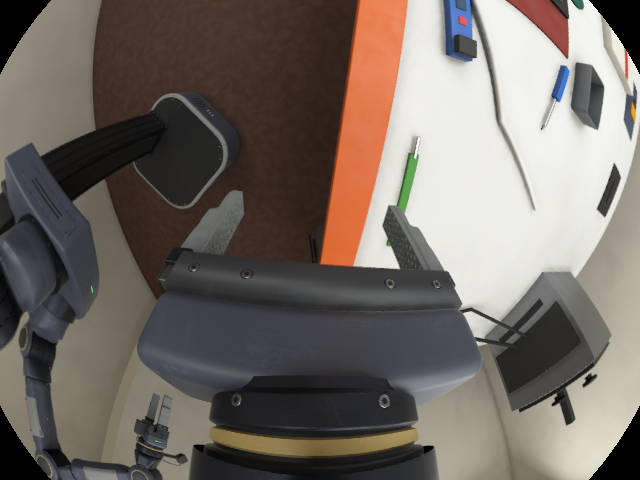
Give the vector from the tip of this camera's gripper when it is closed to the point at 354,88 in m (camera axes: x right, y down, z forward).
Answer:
(0.045, -0.157, 0.052)

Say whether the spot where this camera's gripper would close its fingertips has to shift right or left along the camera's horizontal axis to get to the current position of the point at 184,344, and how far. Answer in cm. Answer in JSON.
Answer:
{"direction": "left", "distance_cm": 3.2}

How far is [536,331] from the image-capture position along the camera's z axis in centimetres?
43.2

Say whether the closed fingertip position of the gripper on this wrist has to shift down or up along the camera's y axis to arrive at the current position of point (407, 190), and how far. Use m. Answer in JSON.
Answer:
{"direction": "up", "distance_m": 0.052}

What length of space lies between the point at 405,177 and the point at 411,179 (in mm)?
11

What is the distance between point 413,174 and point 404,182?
0.062 ft

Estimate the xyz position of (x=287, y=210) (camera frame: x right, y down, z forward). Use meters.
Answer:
(-0.189, -0.171, 1.243)

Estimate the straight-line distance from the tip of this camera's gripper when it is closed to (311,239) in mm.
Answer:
1208

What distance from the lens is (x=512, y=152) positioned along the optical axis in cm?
26.2

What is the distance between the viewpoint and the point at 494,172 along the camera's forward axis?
28.9cm

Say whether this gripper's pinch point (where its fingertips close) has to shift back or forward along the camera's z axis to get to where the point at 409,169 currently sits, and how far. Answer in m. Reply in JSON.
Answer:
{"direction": "forward", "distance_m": 0.128}

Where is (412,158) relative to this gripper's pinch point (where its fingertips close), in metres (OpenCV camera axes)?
(0.137, -0.094, 0.118)

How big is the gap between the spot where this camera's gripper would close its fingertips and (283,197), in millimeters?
1072

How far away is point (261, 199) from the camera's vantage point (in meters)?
1.197

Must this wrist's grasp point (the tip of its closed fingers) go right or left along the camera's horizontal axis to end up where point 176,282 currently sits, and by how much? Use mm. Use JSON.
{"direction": "left", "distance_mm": 45}

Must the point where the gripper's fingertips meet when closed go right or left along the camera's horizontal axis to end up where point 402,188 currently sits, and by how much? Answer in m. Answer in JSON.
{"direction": "right", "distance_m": 0.130}

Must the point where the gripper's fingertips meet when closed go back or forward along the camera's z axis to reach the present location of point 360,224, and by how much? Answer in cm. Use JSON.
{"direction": "forward", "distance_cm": 16.9}

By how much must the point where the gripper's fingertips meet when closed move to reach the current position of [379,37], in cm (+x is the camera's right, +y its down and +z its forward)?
(7.4, -21.6, 0.9)

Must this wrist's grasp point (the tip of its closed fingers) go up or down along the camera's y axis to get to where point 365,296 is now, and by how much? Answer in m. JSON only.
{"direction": "down", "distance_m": 0.043}

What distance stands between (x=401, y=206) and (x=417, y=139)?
0.110 metres
